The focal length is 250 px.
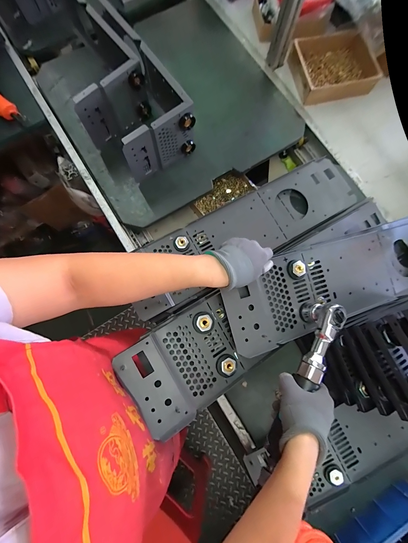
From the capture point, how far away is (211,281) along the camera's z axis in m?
0.359

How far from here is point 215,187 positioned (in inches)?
28.85

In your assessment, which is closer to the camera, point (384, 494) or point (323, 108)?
point (384, 494)

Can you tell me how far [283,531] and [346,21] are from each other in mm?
1212

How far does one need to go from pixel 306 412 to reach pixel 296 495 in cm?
8.9

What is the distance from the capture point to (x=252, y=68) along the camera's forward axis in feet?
2.502

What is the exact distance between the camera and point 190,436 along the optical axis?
1218mm

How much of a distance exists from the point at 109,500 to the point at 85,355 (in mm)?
139

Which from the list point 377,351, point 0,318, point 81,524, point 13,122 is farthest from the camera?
point 13,122

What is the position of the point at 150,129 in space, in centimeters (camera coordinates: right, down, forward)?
(-11.5, -30.4, 53.0)

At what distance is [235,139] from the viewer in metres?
0.717

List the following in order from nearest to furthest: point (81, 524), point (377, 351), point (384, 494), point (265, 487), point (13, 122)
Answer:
1. point (81, 524)
2. point (265, 487)
3. point (377, 351)
4. point (384, 494)
5. point (13, 122)

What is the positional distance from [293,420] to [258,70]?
923 mm

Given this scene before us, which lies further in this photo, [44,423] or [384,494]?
[384,494]

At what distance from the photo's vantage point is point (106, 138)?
2.200 feet

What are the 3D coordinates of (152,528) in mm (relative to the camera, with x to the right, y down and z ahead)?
(-154, 772, 744)

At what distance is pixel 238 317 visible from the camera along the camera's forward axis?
1.401ft

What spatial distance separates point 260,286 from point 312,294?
119mm

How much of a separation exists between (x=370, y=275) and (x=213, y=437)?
110.8 cm

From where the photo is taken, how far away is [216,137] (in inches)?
27.51

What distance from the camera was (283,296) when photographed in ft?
1.532

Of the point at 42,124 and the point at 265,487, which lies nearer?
the point at 265,487

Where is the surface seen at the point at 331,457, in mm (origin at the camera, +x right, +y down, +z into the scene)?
(276, 403, 536)
